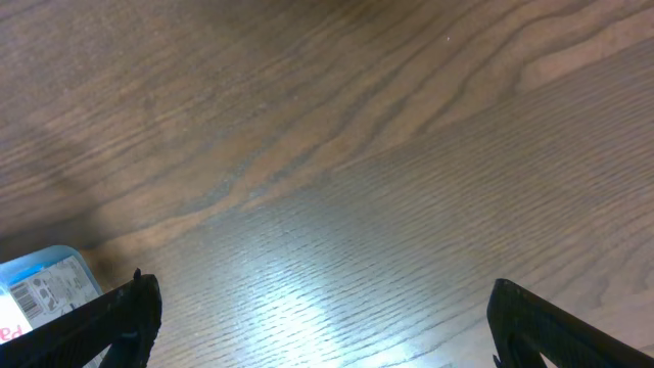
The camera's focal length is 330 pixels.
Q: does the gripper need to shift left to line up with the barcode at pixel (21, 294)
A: Yes
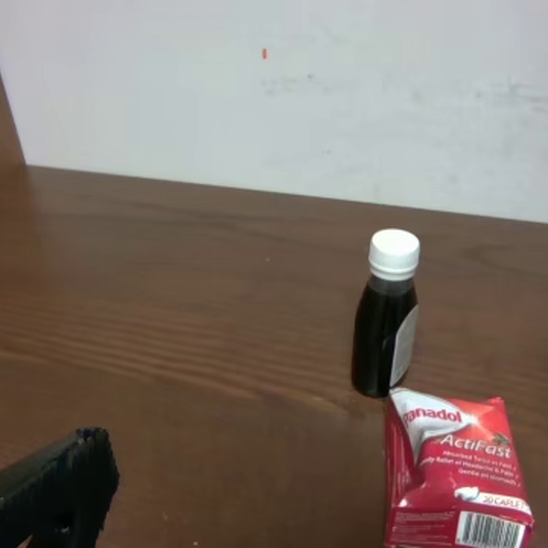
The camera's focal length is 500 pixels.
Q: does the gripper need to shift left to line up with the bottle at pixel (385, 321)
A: No
